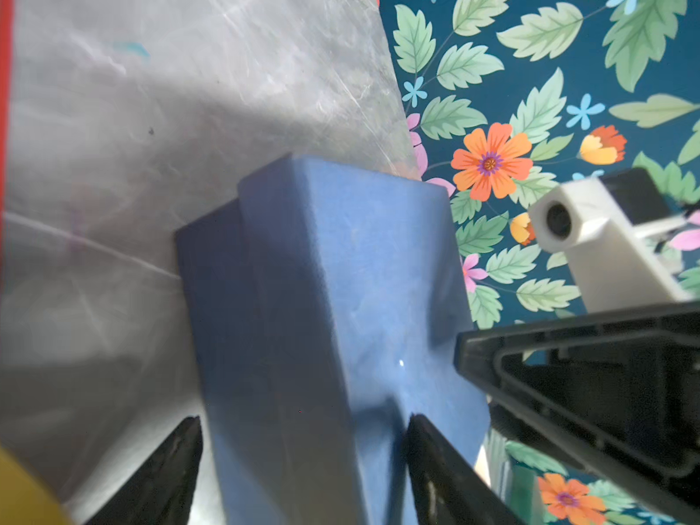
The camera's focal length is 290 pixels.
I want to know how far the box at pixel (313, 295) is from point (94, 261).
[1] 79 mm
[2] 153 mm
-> [1] 79 mm
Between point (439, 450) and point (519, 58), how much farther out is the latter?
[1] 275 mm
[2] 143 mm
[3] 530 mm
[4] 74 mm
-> [1] 275 mm
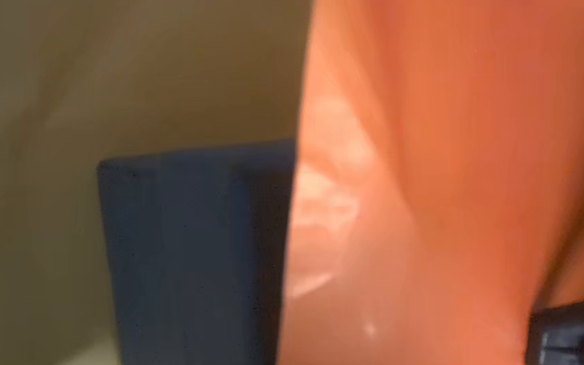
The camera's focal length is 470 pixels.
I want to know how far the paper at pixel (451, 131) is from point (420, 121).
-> 8 mm
